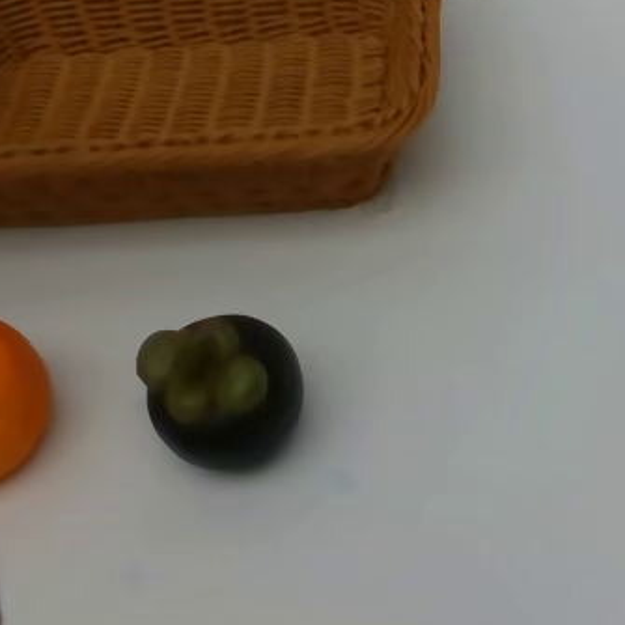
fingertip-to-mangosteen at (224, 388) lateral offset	45 mm to the left
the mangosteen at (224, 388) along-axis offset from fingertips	276 mm
